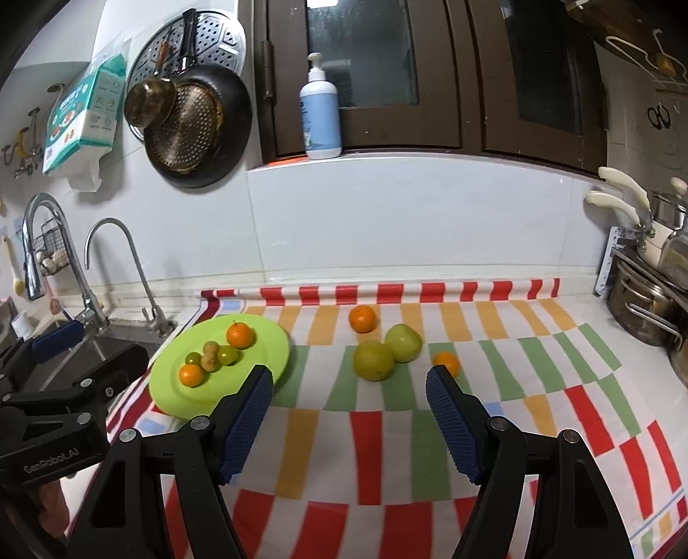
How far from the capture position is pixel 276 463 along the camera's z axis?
0.718 feet

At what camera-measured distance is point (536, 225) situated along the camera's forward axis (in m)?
0.40

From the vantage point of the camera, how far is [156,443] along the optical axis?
0.06 metres

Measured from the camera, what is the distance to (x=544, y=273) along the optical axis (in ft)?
1.41

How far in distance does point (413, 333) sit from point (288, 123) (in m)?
0.41

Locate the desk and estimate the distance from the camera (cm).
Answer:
(579, 300), 41.0 cm

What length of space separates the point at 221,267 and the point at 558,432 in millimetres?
597

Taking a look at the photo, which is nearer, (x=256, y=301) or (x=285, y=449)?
(x=285, y=449)

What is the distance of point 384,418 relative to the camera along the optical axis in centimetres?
26.3

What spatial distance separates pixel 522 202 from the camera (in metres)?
0.39

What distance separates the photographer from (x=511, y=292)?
435 mm

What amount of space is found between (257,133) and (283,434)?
1.571ft

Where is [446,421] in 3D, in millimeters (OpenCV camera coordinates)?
(37, 51, 84)

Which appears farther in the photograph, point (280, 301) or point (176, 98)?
point (280, 301)

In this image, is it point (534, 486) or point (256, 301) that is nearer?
point (534, 486)

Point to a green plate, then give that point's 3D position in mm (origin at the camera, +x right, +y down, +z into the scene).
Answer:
[266,348], at (-111, 98, 369)

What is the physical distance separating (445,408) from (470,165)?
0.40 meters

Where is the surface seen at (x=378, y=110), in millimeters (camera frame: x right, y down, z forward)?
(59, -299, 410)

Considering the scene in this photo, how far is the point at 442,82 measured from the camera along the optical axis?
0.37 metres

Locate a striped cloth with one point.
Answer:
(390, 432)
